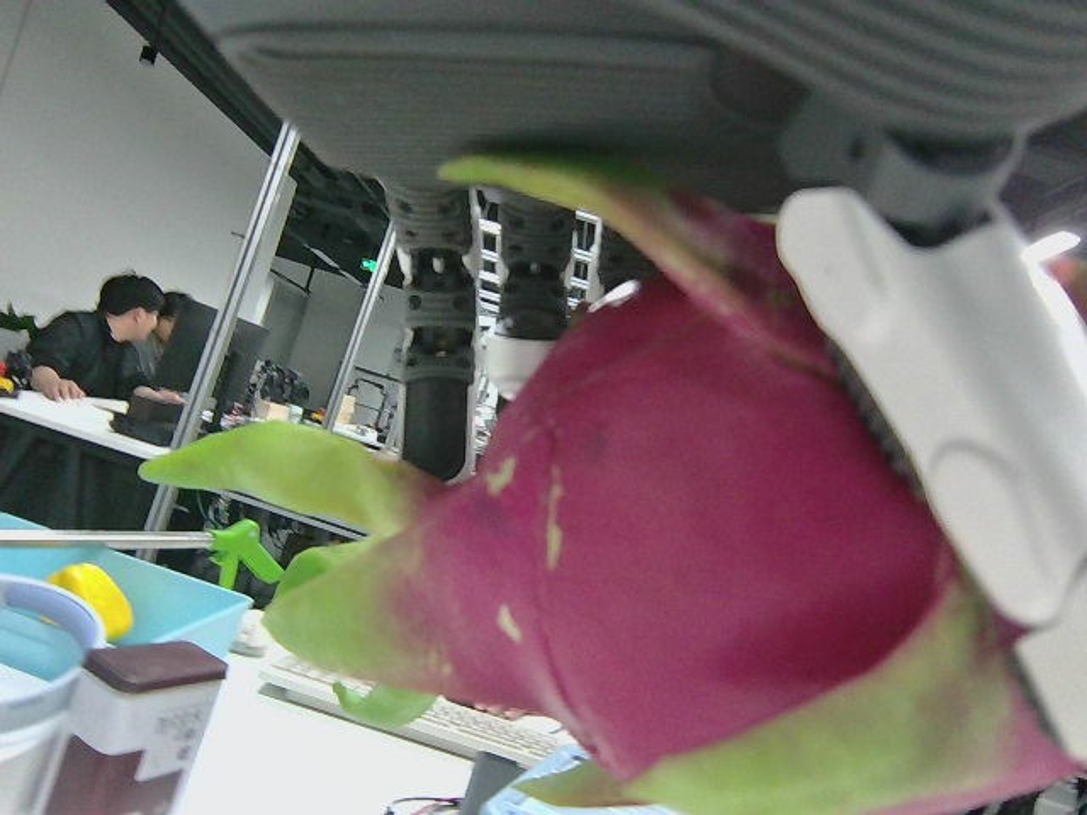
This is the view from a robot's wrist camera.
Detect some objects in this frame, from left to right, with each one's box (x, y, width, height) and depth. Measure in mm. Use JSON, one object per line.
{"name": "light blue plastic bin", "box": [0, 513, 251, 144], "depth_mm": 843}
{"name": "white plastic bucket", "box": [0, 574, 105, 241], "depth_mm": 634}
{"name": "yellow object", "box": [49, 562, 85, 80], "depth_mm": 801}
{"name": "white keyboard", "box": [260, 655, 312, 112], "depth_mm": 899}

